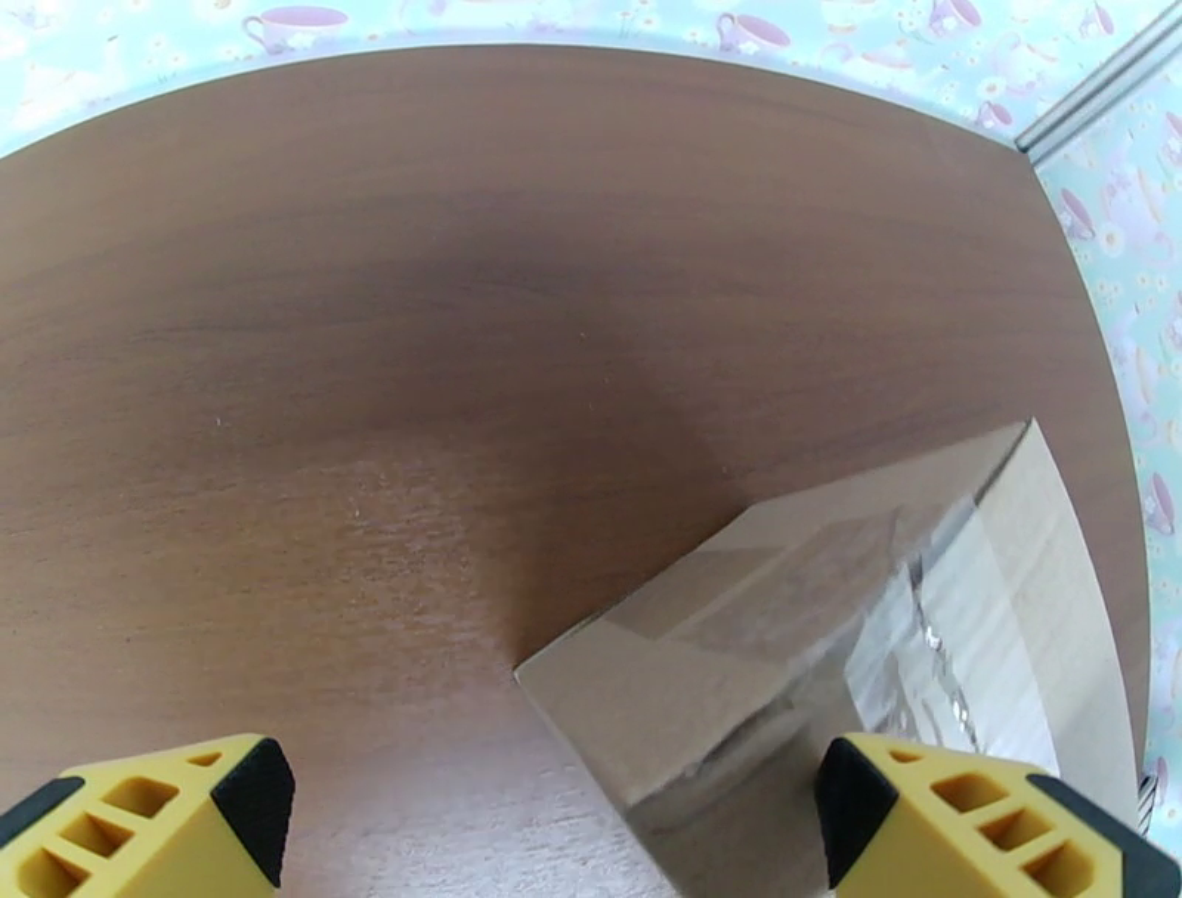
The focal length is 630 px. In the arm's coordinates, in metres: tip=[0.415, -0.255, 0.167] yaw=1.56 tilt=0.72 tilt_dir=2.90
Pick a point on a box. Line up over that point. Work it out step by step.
Box: pixel (916, 600)
Going straight down, the gripper lands at: (485, 668)
Error right in the picture ≈ 0.065 m
Error up in the picture ≈ 0.025 m
Picture right, in the arm's axes = (cos(yaw), sin(yaw)) = (cos(1.56), sin(1.56)) = (0.011, 1.000)
Picture up, in the arm's axes = (-sin(yaw), cos(yaw)) = (-1.000, 0.011)
Move = error right × picture right + error up × picture up = 0.065 × (0.011, 1.000) + 0.025 × (-1.000, 0.011) = (-0.024, 0.065) m
New position = tip + move = (0.415, -0.255) + (-0.024, 0.065) = (0.391, -0.190) m
Length of the move = √((-0.024)² + 0.065²) = 0.069 m
Lined up before the move (within 0.02 m)? 0.069 ≥ 0.02, so no
